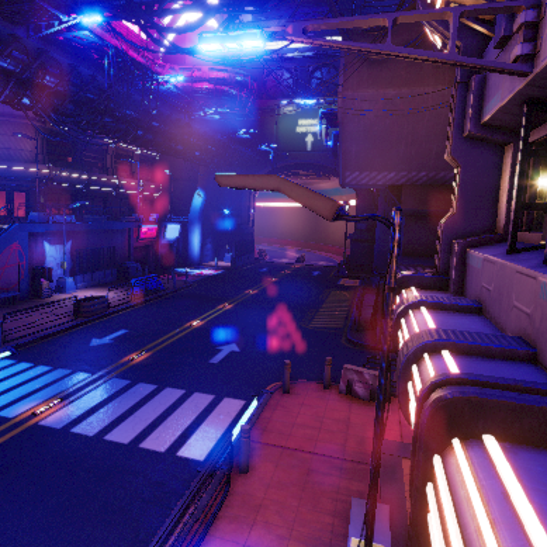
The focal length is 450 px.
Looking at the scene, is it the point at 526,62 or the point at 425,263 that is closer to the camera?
the point at 526,62

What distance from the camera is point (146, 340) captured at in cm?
2006

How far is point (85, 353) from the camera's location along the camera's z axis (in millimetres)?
17709

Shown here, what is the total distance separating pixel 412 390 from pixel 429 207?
19.8m

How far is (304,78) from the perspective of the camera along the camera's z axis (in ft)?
175

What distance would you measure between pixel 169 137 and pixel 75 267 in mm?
11423

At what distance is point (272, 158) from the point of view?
156 feet

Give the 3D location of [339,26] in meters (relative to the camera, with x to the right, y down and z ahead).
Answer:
(0.64, -2.51, 4.65)

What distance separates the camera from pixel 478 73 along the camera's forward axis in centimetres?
663

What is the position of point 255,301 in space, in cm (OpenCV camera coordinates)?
(-140, 193, 3094)

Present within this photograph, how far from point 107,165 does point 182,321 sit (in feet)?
86.8

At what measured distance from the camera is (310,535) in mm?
8316

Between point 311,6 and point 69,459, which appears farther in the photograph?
point 311,6

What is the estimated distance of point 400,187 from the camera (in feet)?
74.8

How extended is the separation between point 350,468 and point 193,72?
152 feet

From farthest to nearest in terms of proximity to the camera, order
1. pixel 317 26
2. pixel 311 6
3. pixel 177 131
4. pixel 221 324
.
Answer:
pixel 311 6
pixel 177 131
pixel 221 324
pixel 317 26

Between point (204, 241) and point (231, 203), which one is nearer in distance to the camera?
point (204, 241)

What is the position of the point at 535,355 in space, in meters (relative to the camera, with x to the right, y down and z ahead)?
(1.94, 0.61, 3.63)

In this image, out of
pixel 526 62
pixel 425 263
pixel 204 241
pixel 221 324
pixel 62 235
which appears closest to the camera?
pixel 526 62

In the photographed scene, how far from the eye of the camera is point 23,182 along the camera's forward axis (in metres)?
32.7

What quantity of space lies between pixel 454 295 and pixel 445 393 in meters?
4.61

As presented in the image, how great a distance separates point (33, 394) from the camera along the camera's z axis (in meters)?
13.5

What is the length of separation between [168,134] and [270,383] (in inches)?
875
